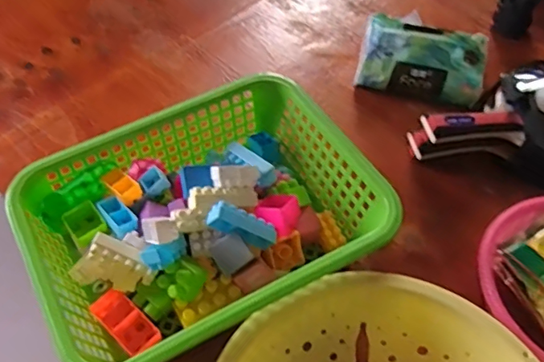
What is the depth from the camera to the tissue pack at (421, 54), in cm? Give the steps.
Opposite edges: (361, 47), (484, 72)
Physical size across the view ~ 14.6 cm
Apparent size = sqrt((484 - 361)**2 + (72 - 47)**2) = 126 px
Focal length ~ 510 px
Distance from the camera = focal length * physical size / apparent size = 510 * 14.6 / 126 = 59.1 cm
